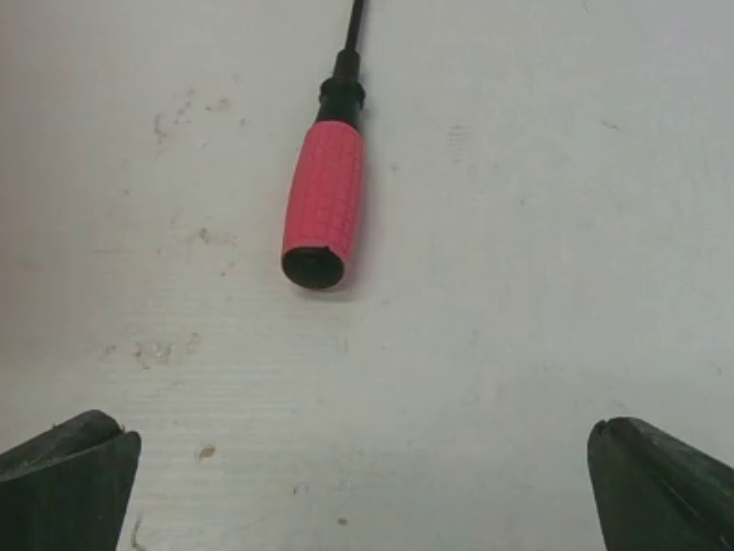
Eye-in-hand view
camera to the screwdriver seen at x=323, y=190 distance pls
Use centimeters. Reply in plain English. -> In this image, the depth of the screwdriver seen at x=323, y=190 is roughly 24.1 cm.
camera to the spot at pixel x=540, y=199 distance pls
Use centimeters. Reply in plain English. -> The spot at pixel x=540, y=199 is at a depth of 26.5 cm.
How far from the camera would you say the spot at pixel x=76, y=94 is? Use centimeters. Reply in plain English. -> The distance from the camera to the spot at pixel x=76, y=94 is 29.2 cm.
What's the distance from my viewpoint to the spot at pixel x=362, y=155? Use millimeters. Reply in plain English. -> From where the picture was taken, the spot at pixel x=362, y=155 is about 260 mm away.
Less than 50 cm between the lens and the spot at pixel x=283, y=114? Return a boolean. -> True
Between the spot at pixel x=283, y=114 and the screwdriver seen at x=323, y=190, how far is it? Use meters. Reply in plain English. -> The real-world distance between the screwdriver seen at x=323, y=190 and the spot at pixel x=283, y=114 is approximately 0.057 m.
